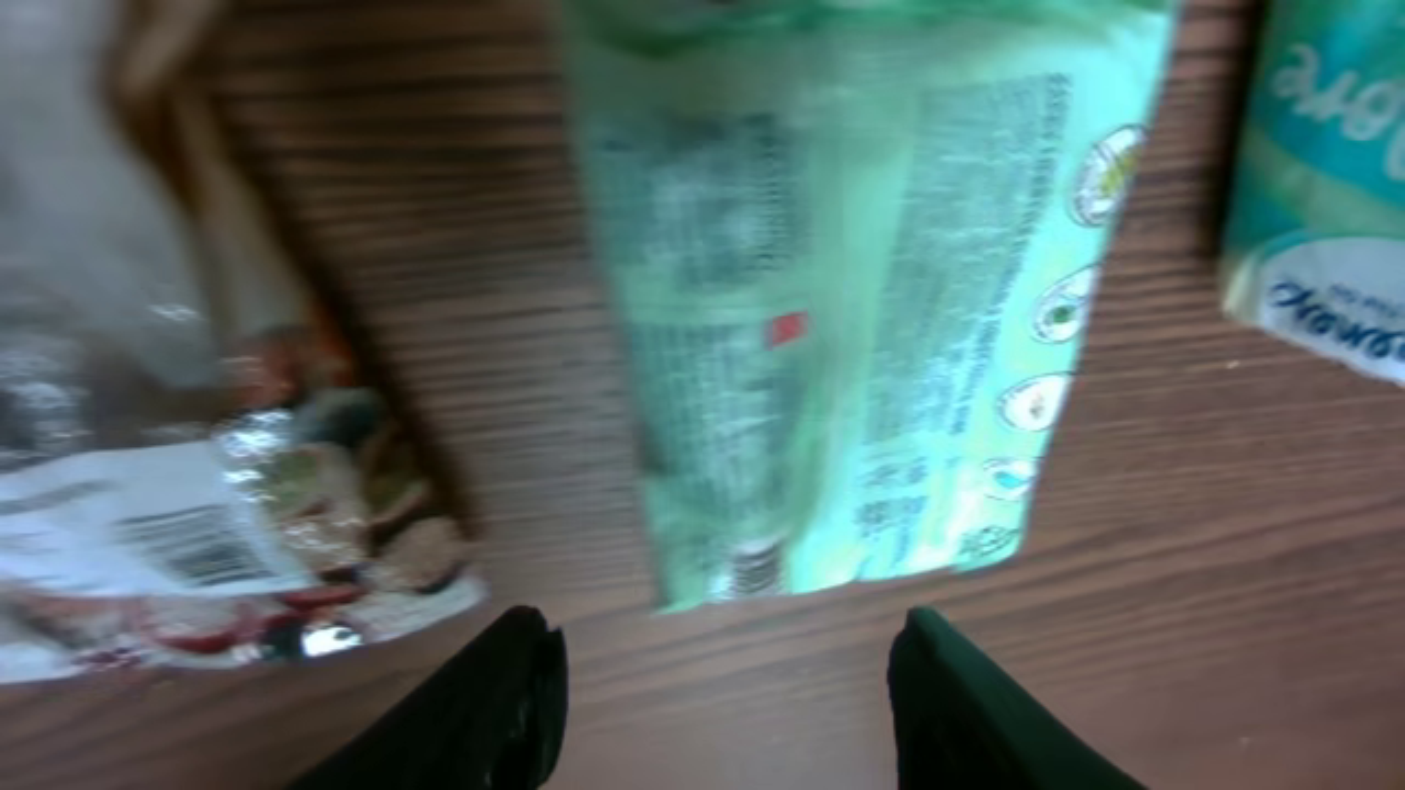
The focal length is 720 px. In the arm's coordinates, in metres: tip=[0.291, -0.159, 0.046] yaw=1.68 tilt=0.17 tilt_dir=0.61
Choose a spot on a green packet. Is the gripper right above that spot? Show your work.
Green packet: pixel (857, 156)
Going straight down, the gripper lands at: (683, 482)
Offset right in the picture ≈ 0.022 m
Offset up in the picture ≈ 0.056 m
Picture right, in the arm's axes = (cos(yaw), sin(yaw)) = (cos(1.68), sin(1.68)) = (-0.109, 0.994)
Picture up, in the arm's axes = (-sin(yaw), cos(yaw)) = (-0.994, -0.109)
Move = offset right · picture right + offset up · picture up = 0.022 · (-0.109, 0.994) + 0.056 · (-0.994, -0.109) = (-0.058, 0.016) m
New position = tip + move = (0.291, -0.159) + (-0.058, 0.016) = (0.233, -0.143) m
Length of the move = √((-0.058)² + 0.016²) = 0.060 m
Lined up (within 0.02 m)? 0.060 ≥ 0.02, so no
